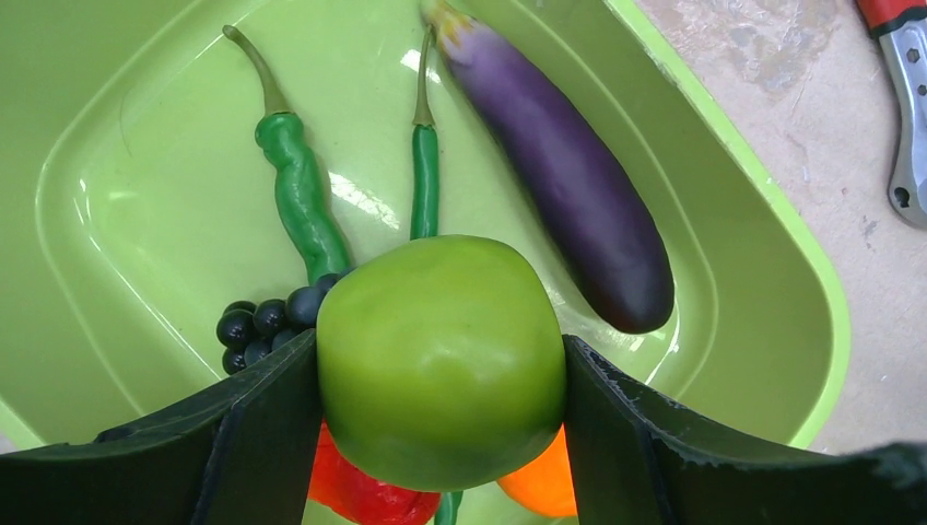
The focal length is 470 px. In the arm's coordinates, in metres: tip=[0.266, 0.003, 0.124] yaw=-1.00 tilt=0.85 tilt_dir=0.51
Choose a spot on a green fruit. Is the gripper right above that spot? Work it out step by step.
Green fruit: at (442, 363)
Spot straight below the gripper: (446, 342)
Gap right in the image ≈ -0.002 m
Gap up in the image ≈ 0.000 m
Image right, in the arm's axes = (cos(yaw), sin(yaw)) = (cos(-1.00), sin(-1.00)) = (0.540, -0.841)
Image up, in the arm's axes = (-sin(yaw), cos(yaw)) = (0.841, 0.540)
Move = gap right * image right + gap up * image up = -0.002 * (0.540, -0.841) + 0.000 * (0.841, 0.540) = (-0.001, 0.002) m
New position = tip + move = (0.266, 0.003) + (-0.001, 0.002) = (0.265, 0.005) m
Distance to move = sqrt((-0.001)^2 + 0.002^2) = 0.002 m
Lined up (within 0.02 m)? 0.002 < 0.02, so yes
